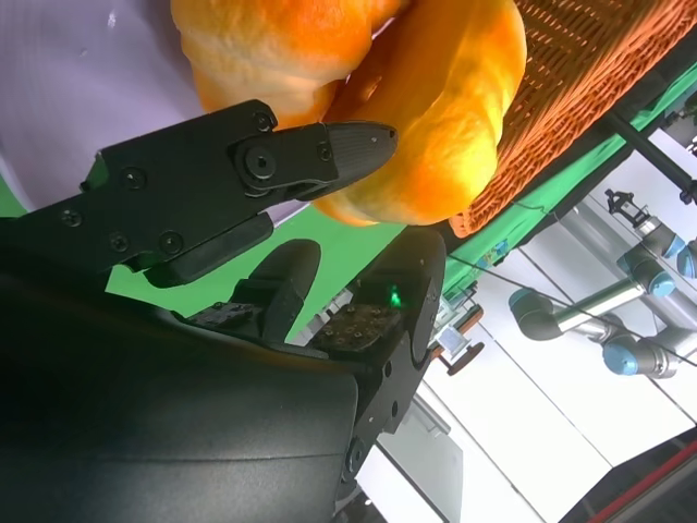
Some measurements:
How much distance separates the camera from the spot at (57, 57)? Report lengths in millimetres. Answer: roughly 117 millimeters
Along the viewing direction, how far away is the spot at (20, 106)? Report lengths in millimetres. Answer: roughly 118 millimeters
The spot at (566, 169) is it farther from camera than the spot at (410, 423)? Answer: no
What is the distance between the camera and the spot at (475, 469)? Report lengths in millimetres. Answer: roughly 1835 millimeters
